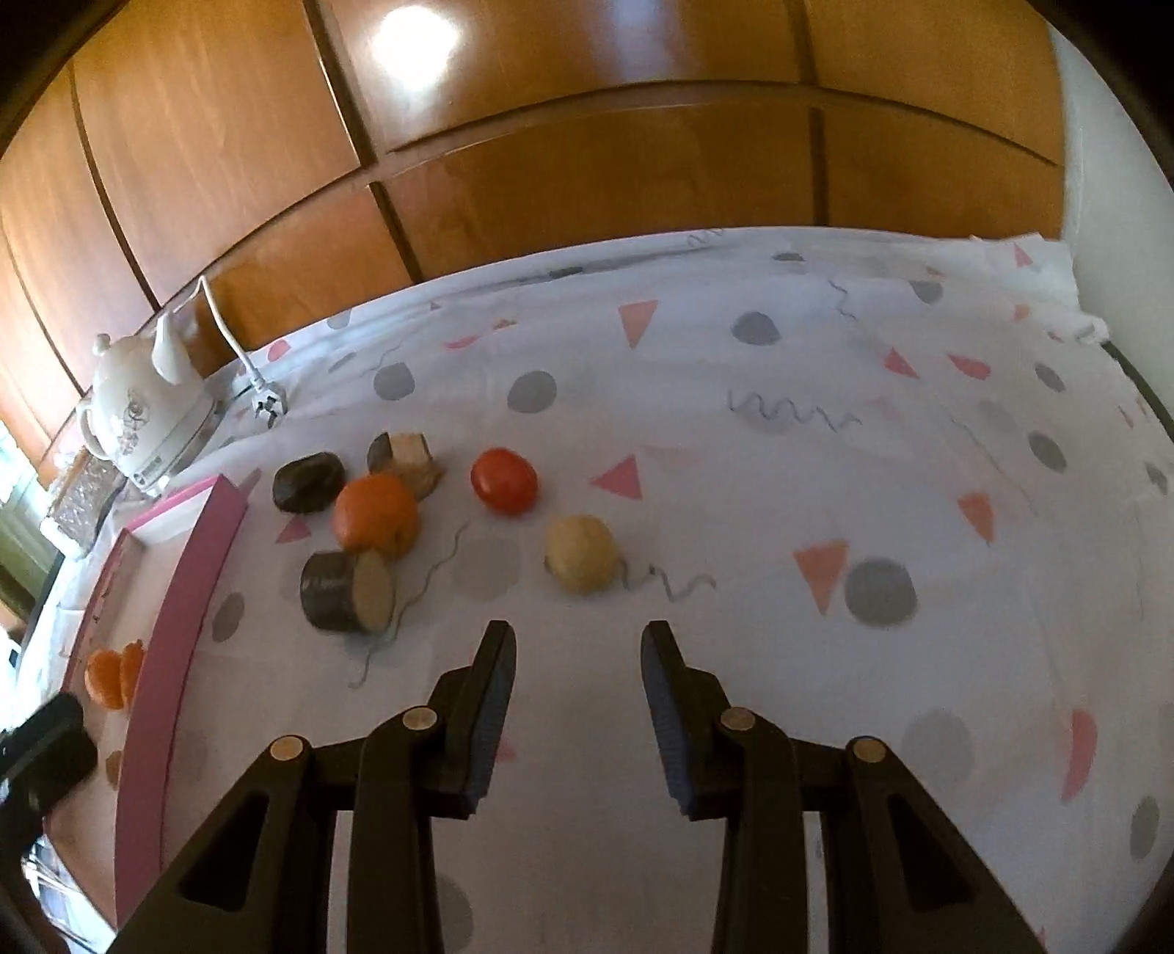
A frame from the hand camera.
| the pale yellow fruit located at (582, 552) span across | 2.7cm |
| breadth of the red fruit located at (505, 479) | 3.2cm |
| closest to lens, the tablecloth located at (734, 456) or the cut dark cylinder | The cut dark cylinder |
